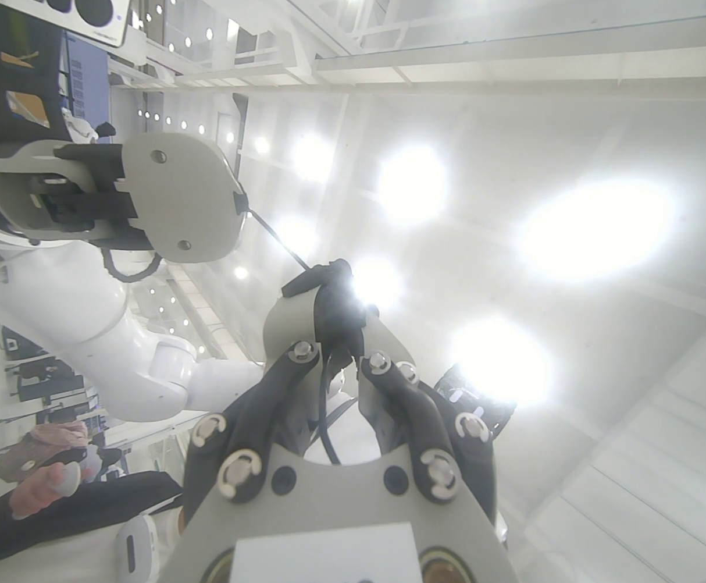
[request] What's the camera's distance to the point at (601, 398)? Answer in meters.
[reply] 3.680 meters.
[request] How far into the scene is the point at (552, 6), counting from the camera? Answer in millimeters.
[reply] 2879 millimeters.
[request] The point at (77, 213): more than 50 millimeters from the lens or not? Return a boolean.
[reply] True
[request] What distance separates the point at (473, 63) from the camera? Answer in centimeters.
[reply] 344.6 centimeters.
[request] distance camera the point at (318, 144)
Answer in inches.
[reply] 198.7 inches.
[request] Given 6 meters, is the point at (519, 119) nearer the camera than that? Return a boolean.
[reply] True
